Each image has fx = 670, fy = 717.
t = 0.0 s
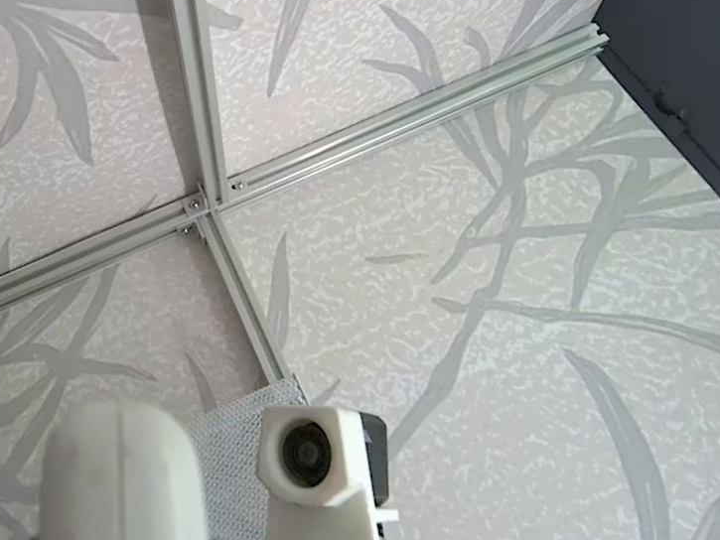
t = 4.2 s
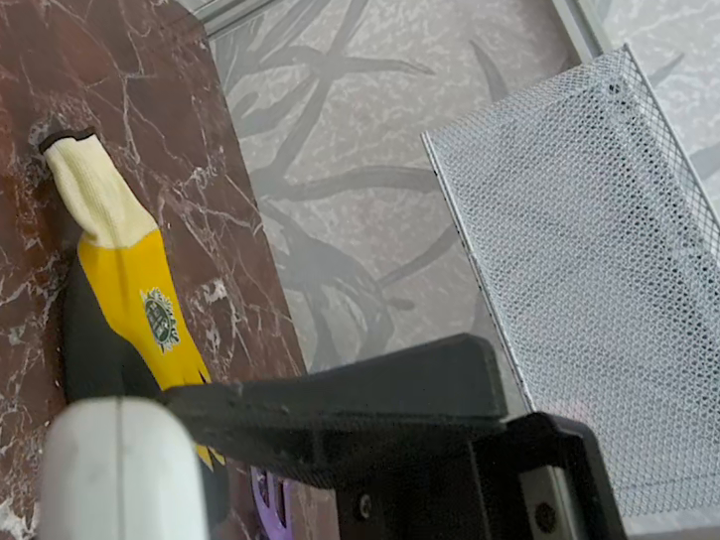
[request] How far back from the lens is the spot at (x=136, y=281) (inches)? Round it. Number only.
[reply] 15
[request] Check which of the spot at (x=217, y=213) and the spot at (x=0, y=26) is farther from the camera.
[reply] spot at (x=217, y=213)
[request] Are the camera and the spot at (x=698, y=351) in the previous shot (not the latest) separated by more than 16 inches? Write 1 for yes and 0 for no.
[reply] 1
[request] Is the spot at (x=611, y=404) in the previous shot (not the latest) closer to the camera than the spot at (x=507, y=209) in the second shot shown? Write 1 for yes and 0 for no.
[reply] 0
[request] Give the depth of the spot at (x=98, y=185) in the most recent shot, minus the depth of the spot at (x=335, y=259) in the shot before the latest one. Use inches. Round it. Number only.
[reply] -21
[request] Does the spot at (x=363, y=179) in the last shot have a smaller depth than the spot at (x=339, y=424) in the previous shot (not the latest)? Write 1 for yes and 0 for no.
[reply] 0
